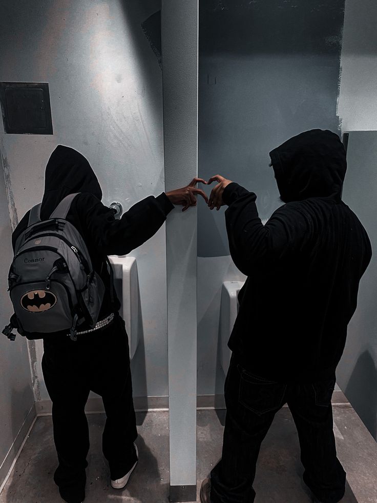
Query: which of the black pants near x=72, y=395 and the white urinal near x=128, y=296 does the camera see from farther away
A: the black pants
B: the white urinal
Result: B: the white urinal
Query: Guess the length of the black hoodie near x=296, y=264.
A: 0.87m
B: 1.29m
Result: A: 0.87m
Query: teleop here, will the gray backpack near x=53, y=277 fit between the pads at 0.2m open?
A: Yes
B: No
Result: B: No
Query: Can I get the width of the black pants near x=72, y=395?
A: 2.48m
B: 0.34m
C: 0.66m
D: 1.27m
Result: B: 0.34m
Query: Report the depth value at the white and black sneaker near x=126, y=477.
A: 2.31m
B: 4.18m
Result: A: 2.31m
